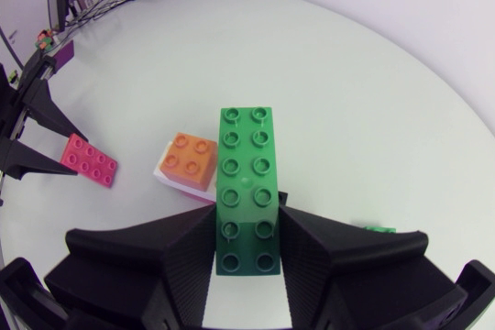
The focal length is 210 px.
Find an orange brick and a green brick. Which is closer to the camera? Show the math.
Orange brick: pixel (188, 165), depth: about 13.0 cm
Green brick: pixel (247, 195), depth: about 10.5 cm
Compare the depths: 10.5 < 13.0
Closer: green brick
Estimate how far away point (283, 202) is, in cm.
15.5
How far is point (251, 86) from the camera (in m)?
0.245
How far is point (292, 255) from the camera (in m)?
0.076
